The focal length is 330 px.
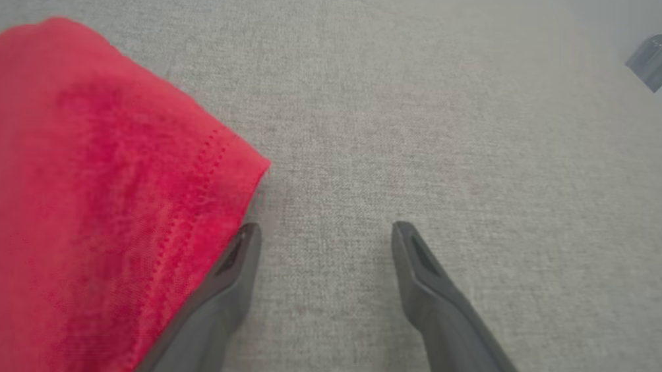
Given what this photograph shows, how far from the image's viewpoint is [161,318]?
0.083 meters

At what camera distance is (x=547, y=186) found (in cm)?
13.0

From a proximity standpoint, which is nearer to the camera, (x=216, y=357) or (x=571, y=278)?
(x=216, y=357)

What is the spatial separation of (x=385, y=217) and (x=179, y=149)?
0.069 metres

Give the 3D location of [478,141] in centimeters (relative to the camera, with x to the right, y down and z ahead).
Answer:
(6.1, -1.8, 13.7)

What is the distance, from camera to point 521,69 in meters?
0.182

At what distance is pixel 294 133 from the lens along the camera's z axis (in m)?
0.120

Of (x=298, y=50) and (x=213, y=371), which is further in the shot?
(x=298, y=50)

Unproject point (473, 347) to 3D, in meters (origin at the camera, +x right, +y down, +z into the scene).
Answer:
(0.028, 0.031, 0.062)

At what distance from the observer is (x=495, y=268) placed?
0.104 m

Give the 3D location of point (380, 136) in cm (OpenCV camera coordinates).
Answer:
(1.9, -1.9, 12.8)

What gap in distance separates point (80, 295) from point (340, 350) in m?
0.070

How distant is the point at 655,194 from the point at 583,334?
0.290 ft

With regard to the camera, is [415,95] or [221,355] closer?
[221,355]

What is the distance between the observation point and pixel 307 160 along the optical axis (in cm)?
11.4

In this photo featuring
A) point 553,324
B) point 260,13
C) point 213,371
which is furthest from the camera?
point 260,13

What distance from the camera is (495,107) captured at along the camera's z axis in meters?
0.154

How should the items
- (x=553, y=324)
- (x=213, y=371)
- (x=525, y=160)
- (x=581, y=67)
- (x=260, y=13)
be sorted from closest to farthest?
(x=213, y=371), (x=553, y=324), (x=525, y=160), (x=260, y=13), (x=581, y=67)

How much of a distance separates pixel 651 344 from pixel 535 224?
0.049 meters

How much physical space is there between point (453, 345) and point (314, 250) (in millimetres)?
45

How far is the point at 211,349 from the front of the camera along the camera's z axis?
0.066 m

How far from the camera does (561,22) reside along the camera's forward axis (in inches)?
9.68

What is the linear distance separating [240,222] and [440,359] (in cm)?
6.6
